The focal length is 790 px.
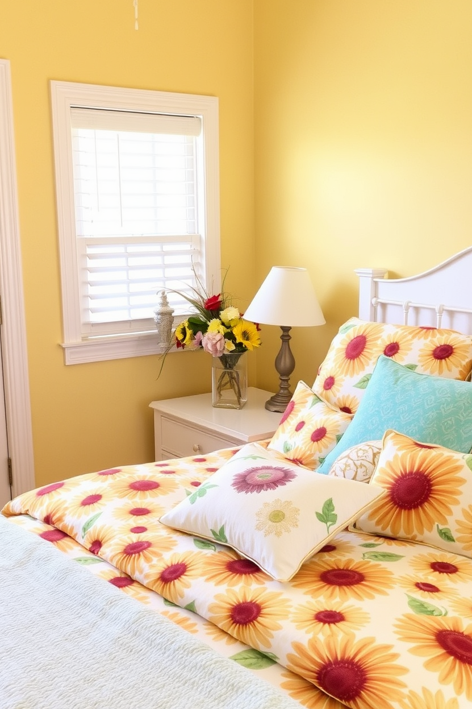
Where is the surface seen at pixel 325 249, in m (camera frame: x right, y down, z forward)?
(0.39, -0.46, 3.49)

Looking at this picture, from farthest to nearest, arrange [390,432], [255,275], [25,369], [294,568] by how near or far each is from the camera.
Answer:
1. [255,275]
2. [25,369]
3. [390,432]
4. [294,568]

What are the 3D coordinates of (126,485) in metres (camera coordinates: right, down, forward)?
(-0.31, 0.37, 2.25)

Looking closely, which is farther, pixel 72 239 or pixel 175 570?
pixel 72 239

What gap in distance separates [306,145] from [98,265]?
1.06 metres

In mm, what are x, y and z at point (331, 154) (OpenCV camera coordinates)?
(409, -849, 3397)

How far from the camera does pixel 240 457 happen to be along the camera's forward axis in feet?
6.94

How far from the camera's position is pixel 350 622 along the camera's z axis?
4.82 ft

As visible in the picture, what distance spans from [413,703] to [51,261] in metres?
2.50

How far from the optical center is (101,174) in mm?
3419

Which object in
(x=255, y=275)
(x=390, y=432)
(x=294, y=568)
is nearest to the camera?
(x=294, y=568)

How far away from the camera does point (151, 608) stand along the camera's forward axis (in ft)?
5.40

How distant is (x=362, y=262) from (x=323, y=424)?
1077mm

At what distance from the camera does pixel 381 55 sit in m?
3.10

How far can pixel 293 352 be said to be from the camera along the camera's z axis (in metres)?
3.76

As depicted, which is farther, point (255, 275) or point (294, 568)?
point (255, 275)

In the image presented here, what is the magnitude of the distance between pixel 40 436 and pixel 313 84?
1917 millimetres

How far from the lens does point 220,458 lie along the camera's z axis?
2594mm

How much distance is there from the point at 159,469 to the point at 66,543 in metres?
0.48

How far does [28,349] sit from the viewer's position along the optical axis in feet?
10.8

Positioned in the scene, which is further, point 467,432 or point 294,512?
point 467,432

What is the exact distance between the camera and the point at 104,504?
2.12m

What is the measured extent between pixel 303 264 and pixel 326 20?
102cm
